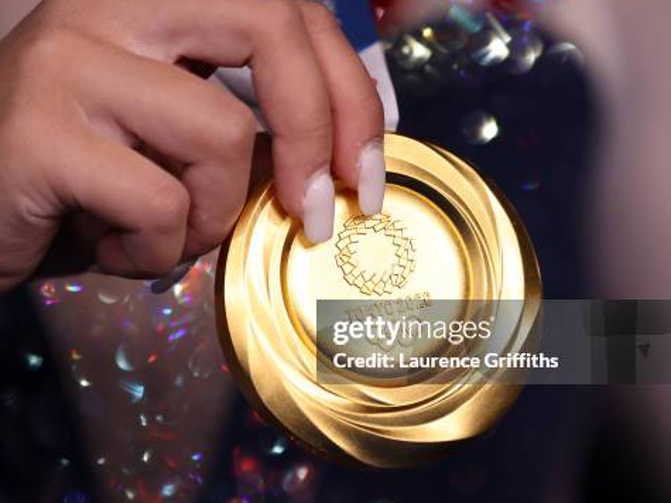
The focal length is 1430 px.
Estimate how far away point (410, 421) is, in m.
0.357
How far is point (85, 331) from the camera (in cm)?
44.9
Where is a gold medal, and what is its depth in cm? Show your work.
Location: (389, 273)
Opposite edges: (245, 392), (519, 222)
Span in the image = √((519 - 245)² + (392 - 222)²) = 322 px
Real span ≈ 8.2 cm
Depth = focal length · real span / span in the image = 1430 · 8.2 / 322 = 36.4 cm
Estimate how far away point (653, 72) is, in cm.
46.5
